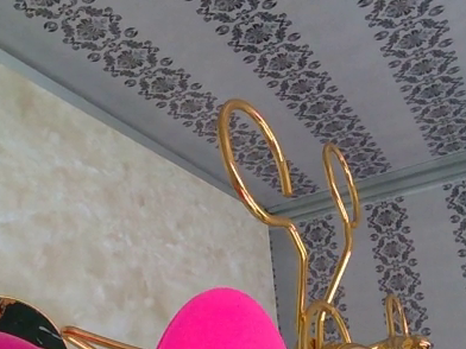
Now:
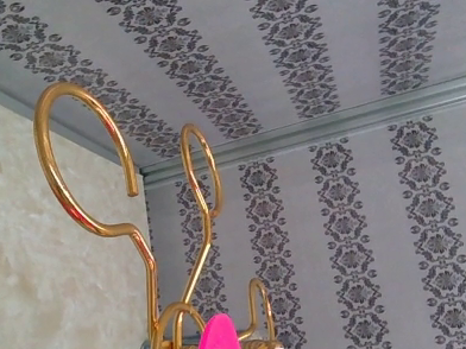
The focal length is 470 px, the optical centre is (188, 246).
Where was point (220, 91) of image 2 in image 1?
[348, 131]
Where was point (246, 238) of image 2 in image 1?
[373, 278]
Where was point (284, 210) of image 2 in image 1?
[415, 251]
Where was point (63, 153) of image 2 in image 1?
[195, 190]
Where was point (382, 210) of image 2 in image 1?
out of view
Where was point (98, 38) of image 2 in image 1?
[233, 85]
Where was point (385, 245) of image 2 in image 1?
out of view
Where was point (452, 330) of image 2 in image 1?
out of view
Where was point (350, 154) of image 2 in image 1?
out of view
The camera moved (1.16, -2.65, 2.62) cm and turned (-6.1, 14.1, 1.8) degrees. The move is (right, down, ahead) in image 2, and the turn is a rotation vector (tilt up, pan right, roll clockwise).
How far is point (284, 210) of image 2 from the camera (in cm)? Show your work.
In image 1: (415, 251)
Lens distortion: small
With the camera's turn undone = (415, 251) rotated by (6.1, -14.1, -1.8) degrees = (285, 197)
Parallax in y = 197 - 210 = -13 px
Pixels from centre = 197 - 246 = -49 px
Depth = (focal length * move down - pixels from centre * move ahead) / parallax = (470 * (-2.65) - (-49) * 2.62) / (-13) = (-1245.5 - (-128.38)) / (-13) = -1117.12 / (-13) = 85.9 cm
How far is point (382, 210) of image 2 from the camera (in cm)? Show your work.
In image 1: out of view, so can't triangulate
Estimated depth: about 78.0 cm
